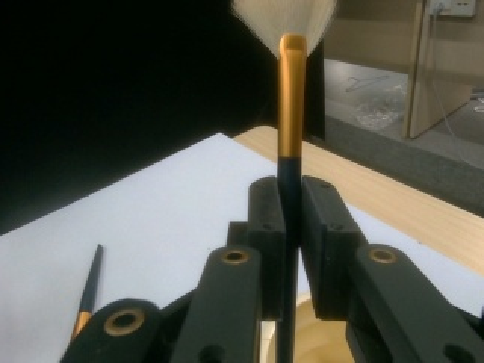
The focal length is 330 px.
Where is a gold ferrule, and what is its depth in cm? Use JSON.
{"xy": [292, 52], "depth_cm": 8.5}
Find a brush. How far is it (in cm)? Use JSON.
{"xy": [288, 23], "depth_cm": 8.8}
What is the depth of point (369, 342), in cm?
6.5
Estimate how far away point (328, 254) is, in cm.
7.3
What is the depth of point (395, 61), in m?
1.59
